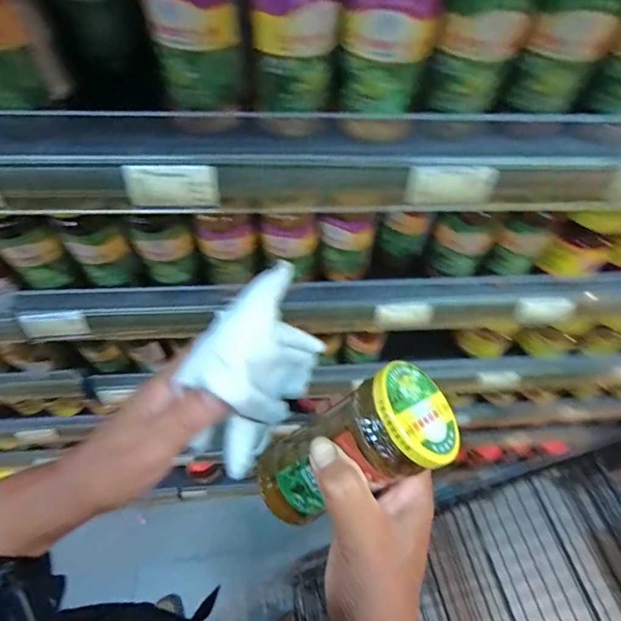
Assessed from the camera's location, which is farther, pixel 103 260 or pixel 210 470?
pixel 210 470

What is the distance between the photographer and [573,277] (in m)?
0.493

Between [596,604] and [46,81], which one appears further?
[596,604]

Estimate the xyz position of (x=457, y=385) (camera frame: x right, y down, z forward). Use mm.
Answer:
(259, 132, 722)

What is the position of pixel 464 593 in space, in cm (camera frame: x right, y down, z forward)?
(24.2, 44.5, 64.2)

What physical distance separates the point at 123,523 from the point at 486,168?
128.2 cm

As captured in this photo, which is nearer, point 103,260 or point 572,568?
point 103,260

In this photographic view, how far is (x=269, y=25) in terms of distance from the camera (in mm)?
269

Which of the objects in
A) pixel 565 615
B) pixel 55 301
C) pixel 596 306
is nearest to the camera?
pixel 55 301

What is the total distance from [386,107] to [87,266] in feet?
1.098

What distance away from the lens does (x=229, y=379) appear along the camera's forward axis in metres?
0.245

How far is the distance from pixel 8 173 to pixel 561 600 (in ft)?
2.787

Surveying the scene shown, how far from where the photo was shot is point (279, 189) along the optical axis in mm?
346

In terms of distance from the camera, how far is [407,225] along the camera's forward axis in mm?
463

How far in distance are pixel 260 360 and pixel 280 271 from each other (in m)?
0.061

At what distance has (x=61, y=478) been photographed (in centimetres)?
26.1

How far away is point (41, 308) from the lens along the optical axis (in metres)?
0.480

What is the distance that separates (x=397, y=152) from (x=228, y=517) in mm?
1208

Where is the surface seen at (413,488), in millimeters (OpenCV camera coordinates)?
(65, 113, 260)

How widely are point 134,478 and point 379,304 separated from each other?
1.088ft

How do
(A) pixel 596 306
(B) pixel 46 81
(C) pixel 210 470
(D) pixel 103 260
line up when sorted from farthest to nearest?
(C) pixel 210 470 → (A) pixel 596 306 → (D) pixel 103 260 → (B) pixel 46 81

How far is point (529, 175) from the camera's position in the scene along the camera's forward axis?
34.3 cm

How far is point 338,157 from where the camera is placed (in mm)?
329
